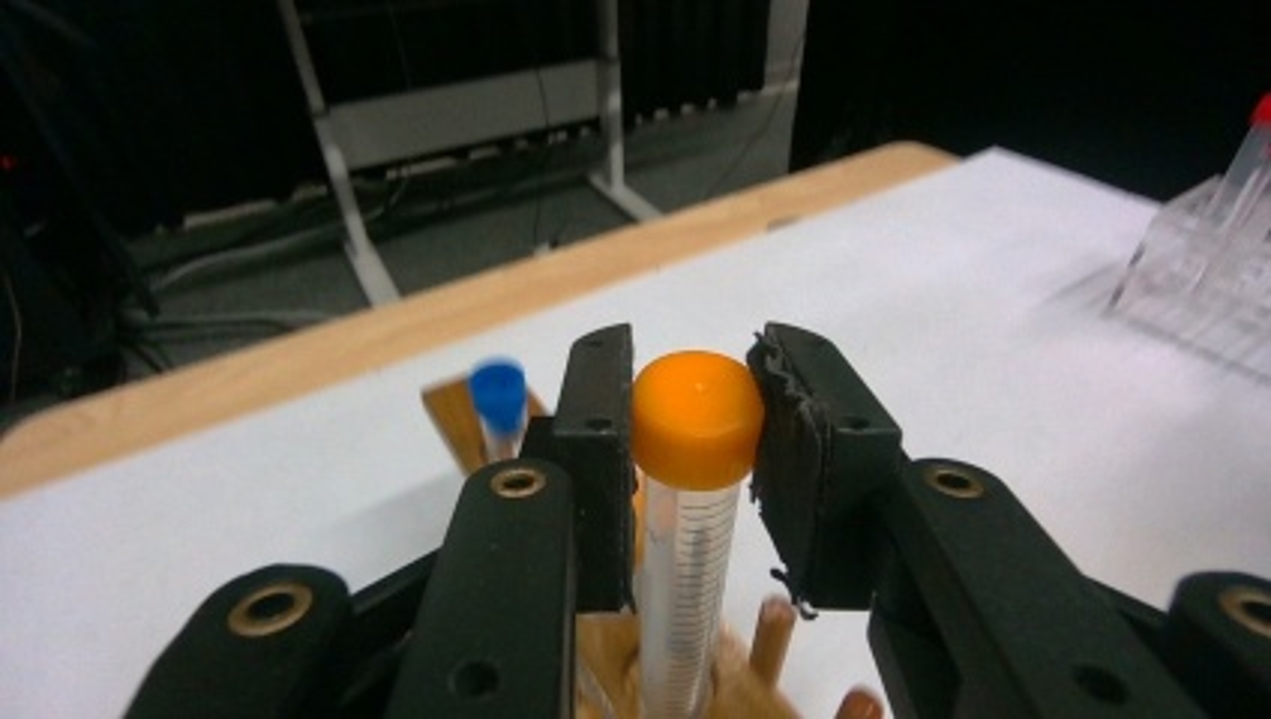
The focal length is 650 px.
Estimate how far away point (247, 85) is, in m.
1.762
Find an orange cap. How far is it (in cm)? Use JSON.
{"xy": [693, 411], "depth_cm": 8.5}
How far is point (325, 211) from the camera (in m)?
1.917
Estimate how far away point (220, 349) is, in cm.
143.3
